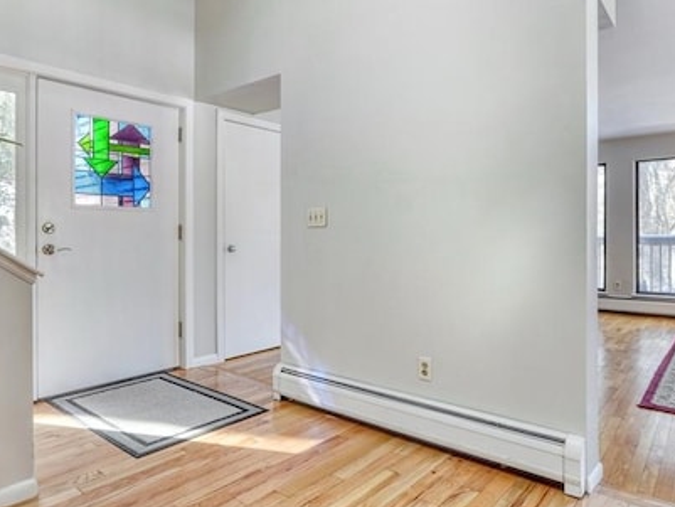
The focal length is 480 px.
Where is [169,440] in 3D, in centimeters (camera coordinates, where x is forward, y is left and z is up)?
(245, 79, -89)

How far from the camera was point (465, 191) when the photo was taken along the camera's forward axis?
2.12m

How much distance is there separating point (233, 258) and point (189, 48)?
161 cm

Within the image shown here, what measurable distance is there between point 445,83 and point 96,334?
8.73 ft

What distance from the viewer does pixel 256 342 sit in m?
4.04

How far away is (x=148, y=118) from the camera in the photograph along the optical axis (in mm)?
3447

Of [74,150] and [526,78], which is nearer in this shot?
[526,78]

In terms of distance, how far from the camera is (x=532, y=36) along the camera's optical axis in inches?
72.4

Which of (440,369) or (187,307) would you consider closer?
(440,369)

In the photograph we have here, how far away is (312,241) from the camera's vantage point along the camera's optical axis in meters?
2.81

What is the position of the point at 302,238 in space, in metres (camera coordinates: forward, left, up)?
(2.87, 0.20, 0.10)

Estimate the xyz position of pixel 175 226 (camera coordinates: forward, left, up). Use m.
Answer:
(3.60, 1.15, 0.21)

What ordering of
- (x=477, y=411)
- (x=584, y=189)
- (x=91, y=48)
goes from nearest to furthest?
(x=584, y=189), (x=477, y=411), (x=91, y=48)

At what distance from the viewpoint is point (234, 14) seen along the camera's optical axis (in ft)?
10.8

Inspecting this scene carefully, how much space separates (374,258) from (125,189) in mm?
1889

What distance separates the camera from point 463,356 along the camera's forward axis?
2159mm

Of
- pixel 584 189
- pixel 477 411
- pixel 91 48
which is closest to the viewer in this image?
pixel 584 189

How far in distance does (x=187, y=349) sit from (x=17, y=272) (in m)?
1.80

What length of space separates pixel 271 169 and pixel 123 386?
74.6 inches

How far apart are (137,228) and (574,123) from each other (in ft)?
9.34

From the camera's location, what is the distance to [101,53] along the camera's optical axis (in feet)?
10.5

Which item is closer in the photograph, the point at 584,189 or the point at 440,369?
the point at 584,189

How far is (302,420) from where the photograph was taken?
2.65 m
